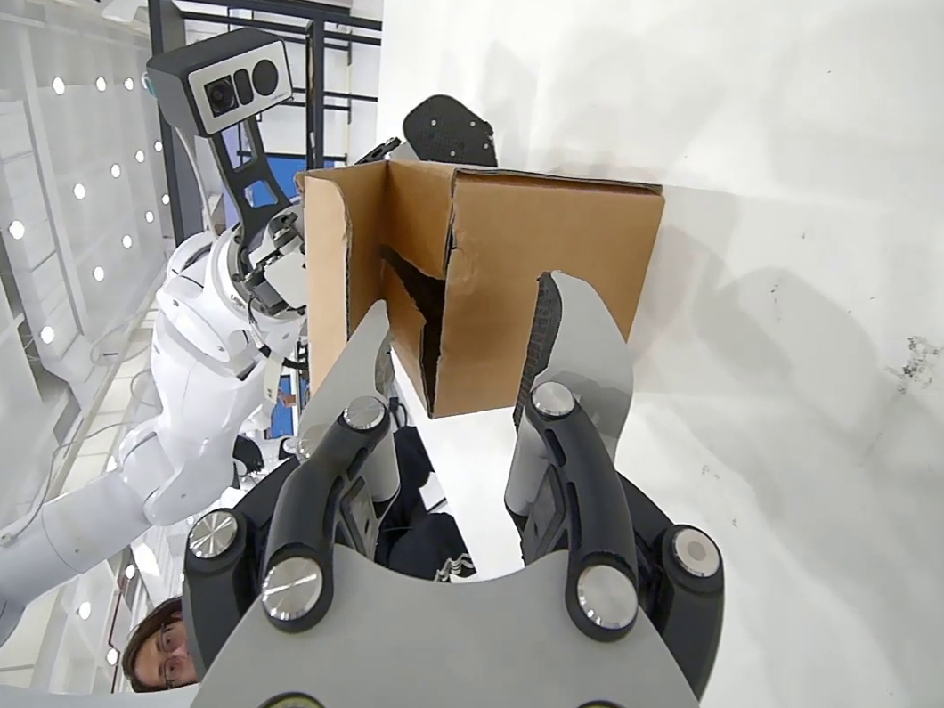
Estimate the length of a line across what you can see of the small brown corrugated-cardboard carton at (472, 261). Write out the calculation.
Real span ≈ 7.8 cm
Opposite edges: (457, 413), (482, 169)
Apparent span = √((482 − 457)² + (413 − 169)²) = 245 px
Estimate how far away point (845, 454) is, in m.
0.101
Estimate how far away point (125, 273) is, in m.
5.099
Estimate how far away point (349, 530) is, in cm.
7.7
